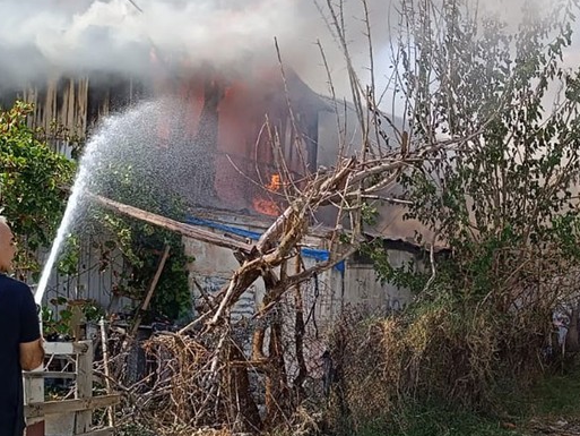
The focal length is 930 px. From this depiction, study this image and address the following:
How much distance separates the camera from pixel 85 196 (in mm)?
10457

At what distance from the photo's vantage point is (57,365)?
29.7 feet

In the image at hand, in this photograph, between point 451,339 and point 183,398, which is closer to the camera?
point 183,398

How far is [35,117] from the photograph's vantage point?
505 inches

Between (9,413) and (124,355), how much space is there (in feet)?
11.4

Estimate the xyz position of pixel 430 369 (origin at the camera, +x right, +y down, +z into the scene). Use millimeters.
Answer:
(1458, 1575, 9531)

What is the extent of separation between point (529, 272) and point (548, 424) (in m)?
2.19

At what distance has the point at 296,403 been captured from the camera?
25.5ft

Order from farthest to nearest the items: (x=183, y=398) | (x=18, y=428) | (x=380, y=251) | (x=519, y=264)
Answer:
(x=519, y=264), (x=380, y=251), (x=183, y=398), (x=18, y=428)

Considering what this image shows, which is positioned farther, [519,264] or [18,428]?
[519,264]

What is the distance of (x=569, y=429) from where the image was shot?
33.5 ft

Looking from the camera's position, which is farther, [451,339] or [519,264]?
[519,264]

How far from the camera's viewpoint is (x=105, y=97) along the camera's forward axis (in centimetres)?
1332

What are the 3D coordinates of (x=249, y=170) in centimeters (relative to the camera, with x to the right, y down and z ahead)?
(-64, -77, 1531)

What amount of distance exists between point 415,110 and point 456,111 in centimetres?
56

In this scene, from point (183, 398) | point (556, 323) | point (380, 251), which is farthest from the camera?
point (556, 323)

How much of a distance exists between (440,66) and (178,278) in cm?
426

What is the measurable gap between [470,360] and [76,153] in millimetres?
5899

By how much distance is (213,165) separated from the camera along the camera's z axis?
46.6ft

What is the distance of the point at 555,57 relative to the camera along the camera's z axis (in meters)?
11.7

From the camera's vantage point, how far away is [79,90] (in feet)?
42.9

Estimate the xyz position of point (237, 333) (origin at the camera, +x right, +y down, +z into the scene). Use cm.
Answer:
(-41, 93, 750)

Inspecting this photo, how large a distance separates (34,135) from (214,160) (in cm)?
450
